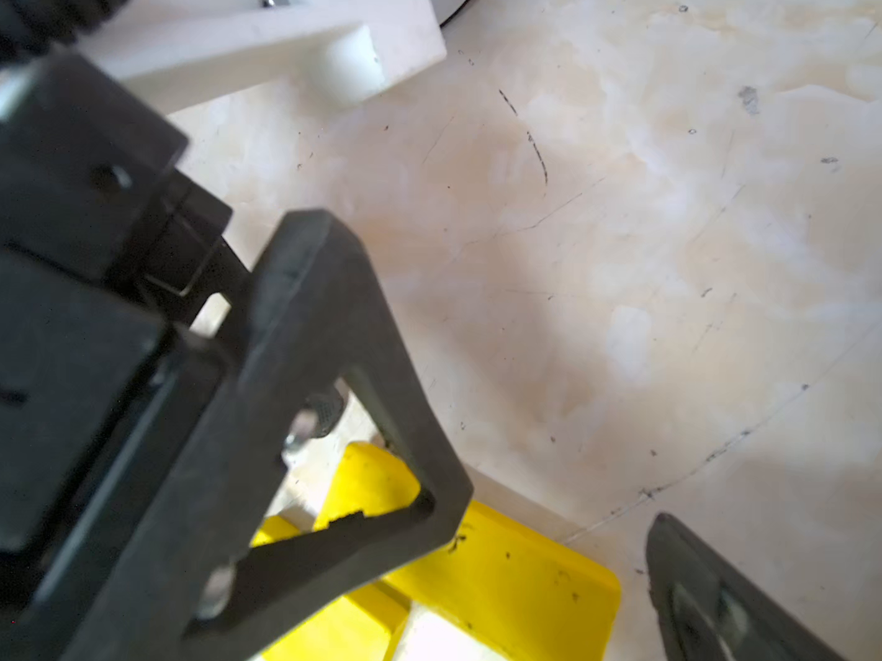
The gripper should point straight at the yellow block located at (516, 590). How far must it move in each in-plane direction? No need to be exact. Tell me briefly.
0.02 meters right and 0.03 meters down.

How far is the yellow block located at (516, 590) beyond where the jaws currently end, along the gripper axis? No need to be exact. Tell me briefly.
0.01 meters or so.

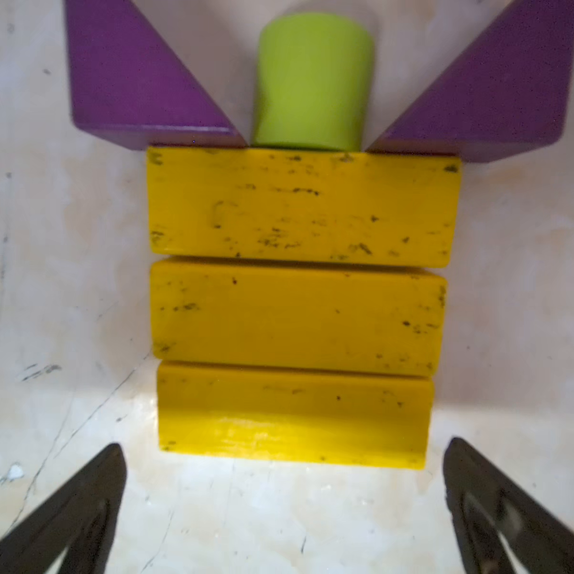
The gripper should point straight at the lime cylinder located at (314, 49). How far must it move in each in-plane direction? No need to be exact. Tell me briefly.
0.01 meters right and 0.10 meters up.

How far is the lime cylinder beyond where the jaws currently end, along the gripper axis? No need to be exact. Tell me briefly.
0.04 meters or so.

